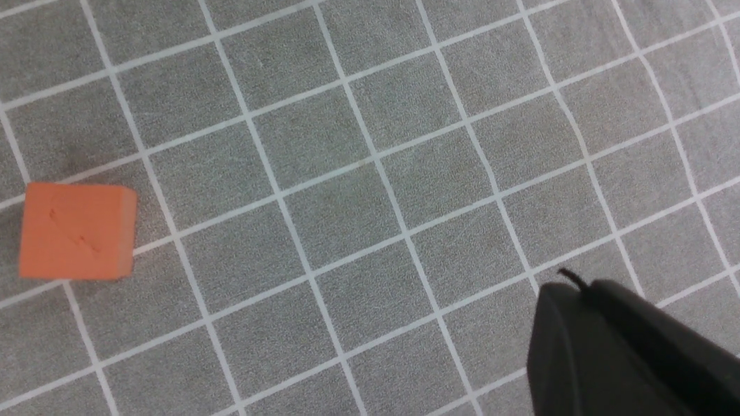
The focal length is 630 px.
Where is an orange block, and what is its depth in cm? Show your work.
Pixel: (76, 232)
Edges: (77, 279), (80, 184)
Apparent size = sqrt((80 - 77)**2 + (279 - 184)**2) = 95 px
True size ~ 3.5 cm
Depth = focal length * true size / apparent size = 630 * 3.5 / 95 = 23.2 cm
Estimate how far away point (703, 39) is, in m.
0.328
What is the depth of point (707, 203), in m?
0.315
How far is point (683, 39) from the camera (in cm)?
32.6
